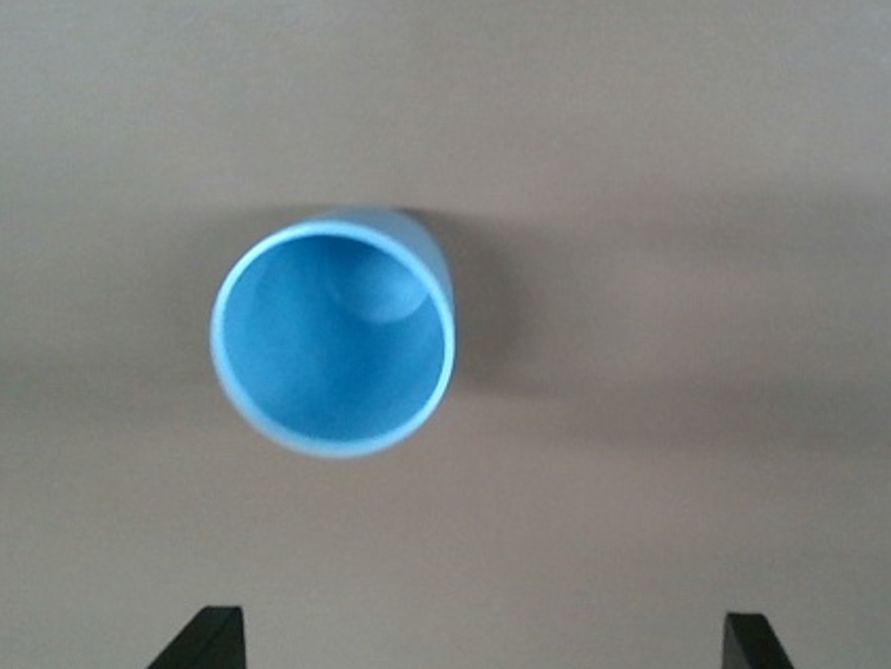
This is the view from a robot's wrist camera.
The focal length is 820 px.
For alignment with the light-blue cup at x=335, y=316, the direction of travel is left.
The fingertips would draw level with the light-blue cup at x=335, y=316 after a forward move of 21 cm.
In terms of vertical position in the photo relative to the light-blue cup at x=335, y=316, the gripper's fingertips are further down.
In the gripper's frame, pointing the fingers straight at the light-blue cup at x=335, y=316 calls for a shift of 8 cm left and 4 cm up.
